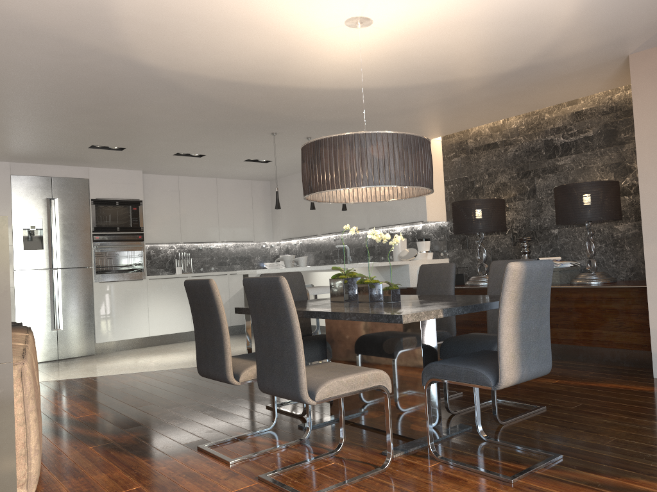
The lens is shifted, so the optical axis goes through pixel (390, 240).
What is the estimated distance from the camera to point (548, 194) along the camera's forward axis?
238 inches

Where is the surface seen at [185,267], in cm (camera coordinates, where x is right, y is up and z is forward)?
(-317, -42, 870)

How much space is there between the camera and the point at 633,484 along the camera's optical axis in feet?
7.80

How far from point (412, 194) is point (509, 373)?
146cm

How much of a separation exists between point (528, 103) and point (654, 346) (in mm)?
2638

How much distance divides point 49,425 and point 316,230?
5.09 metres

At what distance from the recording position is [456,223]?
245 inches

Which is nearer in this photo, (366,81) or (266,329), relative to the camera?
(266,329)

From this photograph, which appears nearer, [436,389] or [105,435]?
[436,389]

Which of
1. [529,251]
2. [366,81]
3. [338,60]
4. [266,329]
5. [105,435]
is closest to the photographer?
[266,329]

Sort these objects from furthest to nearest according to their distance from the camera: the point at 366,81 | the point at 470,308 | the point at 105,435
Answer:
the point at 366,81 → the point at 105,435 → the point at 470,308

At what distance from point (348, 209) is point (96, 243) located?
11.1 feet

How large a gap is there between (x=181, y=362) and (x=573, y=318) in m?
4.28

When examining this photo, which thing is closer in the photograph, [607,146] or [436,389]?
[436,389]

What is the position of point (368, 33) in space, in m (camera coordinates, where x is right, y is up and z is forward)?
(-0.14, 1.36, 3.70)

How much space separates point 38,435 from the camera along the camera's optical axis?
2599 millimetres

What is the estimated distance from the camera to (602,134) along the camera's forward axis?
5577 mm

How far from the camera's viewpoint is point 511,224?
6.41m

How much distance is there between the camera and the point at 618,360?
15.8ft

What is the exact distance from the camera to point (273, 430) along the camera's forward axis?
3477 mm

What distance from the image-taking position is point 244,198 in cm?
932

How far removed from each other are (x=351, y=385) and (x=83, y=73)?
10.4ft

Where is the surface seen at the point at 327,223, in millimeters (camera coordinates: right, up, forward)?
(-942, 247, 8436)
